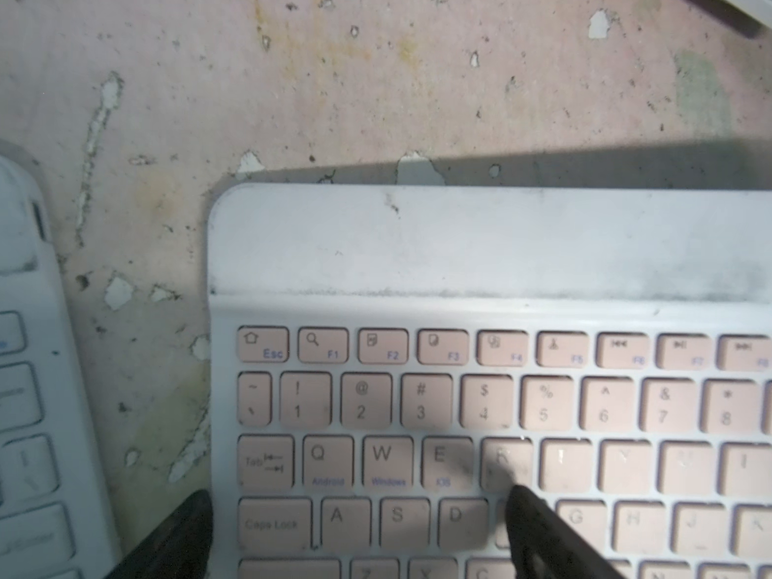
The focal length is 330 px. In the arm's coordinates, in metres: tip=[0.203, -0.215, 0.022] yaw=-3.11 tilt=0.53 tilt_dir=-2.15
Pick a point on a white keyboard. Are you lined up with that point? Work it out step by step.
White keyboard: pixel (407, 387)
Spot straight below the gripper: (363, 482)
Gap right in the picture: about 0.009 m
Gap up in the picture: about 0.028 m
Picture right, in the arm's axes = (cos(yaw), sin(yaw)) = (cos(-3.11), sin(-3.11)) = (-1.000, -0.032)
Picture up, in the arm's axes = (-sin(yaw), cos(yaw)) = (0.032, -1.000)
Move = gap right * picture right + gap up * picture up = 0.009 * (-1.000, -0.032) + 0.028 * (0.032, -1.000) = (-0.008, -0.028) m
New position = tip + move = (0.203, -0.215) + (-0.008, -0.028) = (0.195, -0.243) m
Length of the move = sqrt((-0.008)^2 + (-0.028)^2) = 0.029 m
Lined up (within 0.02 m)? 0.029 >= 0.02, so no
